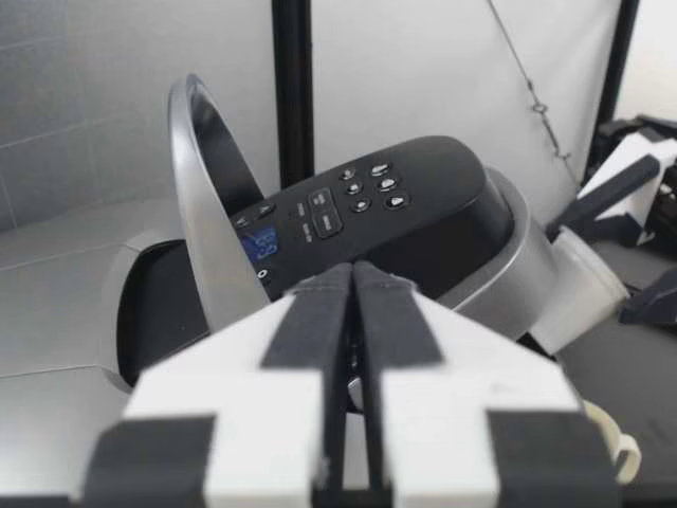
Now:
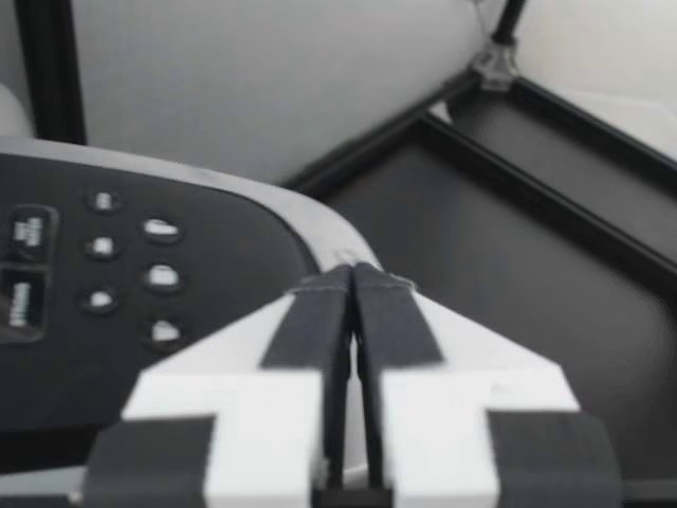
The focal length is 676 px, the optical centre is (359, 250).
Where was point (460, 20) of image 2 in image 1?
[554, 174]
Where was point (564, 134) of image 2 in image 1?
[659, 254]
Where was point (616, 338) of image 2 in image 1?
out of view
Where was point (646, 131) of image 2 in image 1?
out of view
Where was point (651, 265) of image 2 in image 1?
out of view
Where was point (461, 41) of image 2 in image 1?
[557, 190]
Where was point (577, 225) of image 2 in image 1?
out of view
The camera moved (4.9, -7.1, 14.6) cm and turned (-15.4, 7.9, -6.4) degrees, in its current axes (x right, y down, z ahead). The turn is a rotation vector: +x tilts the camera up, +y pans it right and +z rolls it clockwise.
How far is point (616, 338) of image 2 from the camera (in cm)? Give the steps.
Same point in image 1: out of view, so can't triangulate
Depth ≈ 56.4 cm
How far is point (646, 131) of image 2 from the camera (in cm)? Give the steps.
Same point in image 1: out of view, so can't triangulate
Depth ≈ 80.3 cm
